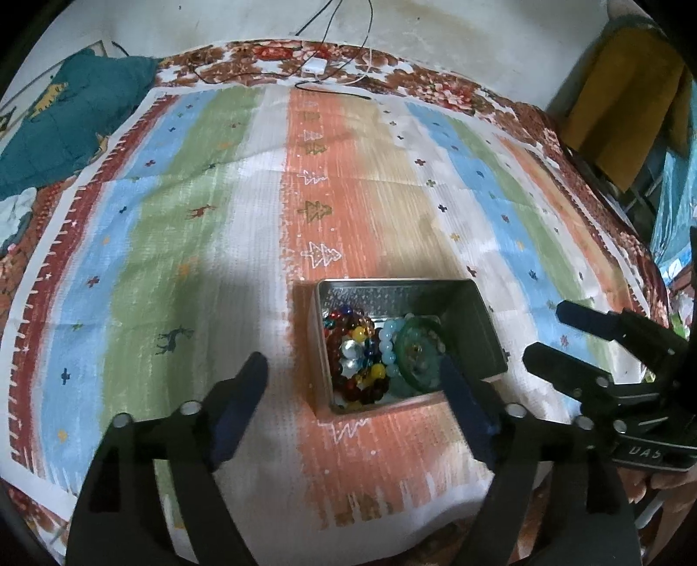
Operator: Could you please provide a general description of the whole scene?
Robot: A light cloth with multicoloured bands covers a surface, with a red and white floral fabric visible around its edges. A rectangular metal container holding beaded items and a green ring-shaped object rests on the cloth, while black gripper parts extend into view from the bottom and the right. Cables and a white electrical item lie at the far edge, with further fabrics at either side and a pale wall behind.
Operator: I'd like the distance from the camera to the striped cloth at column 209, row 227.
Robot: Somewhere near 26.1 centimeters.
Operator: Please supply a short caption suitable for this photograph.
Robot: Black grippers are positioned around a metal container of colourful beads on a patterned cloth.
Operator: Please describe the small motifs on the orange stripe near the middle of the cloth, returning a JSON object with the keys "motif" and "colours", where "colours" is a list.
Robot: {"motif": "tree shapes", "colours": ["white", "brown"]}
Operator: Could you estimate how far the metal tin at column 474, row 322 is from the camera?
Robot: About 21.7 centimeters from the camera.
